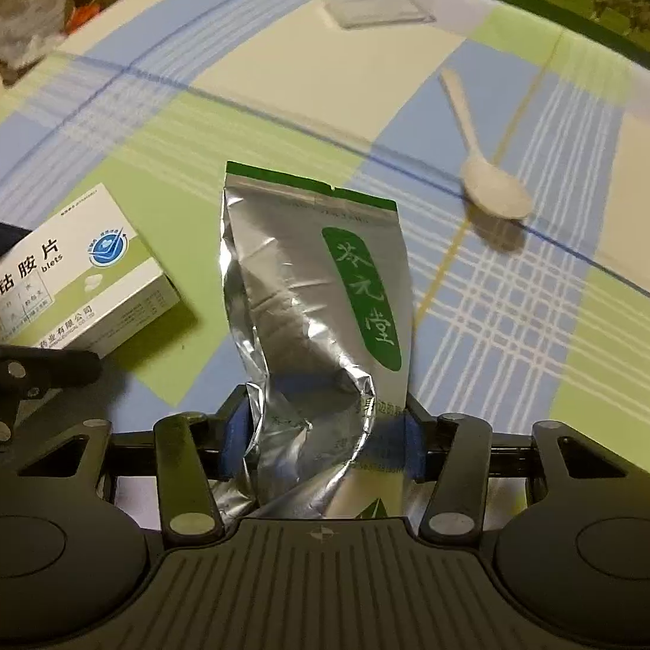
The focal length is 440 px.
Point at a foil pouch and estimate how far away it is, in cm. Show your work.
Pixel: (314, 259)
Edges: (234, 339), (410, 343)
Span in pixels = sqrt((410 - 234)^2 + (343 - 339)^2) = 176 px
Actual span ≈ 5.4 cm
Depth = focal length * actual span / span in pixels = 440 * 5.4 / 176 = 13.5 cm
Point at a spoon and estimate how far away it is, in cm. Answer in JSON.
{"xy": [497, 192], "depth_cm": 20.4}
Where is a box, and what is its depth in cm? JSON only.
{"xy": [81, 283], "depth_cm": 16.4}
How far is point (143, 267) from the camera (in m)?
0.167
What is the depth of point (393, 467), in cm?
10.8
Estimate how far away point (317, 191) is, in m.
0.153
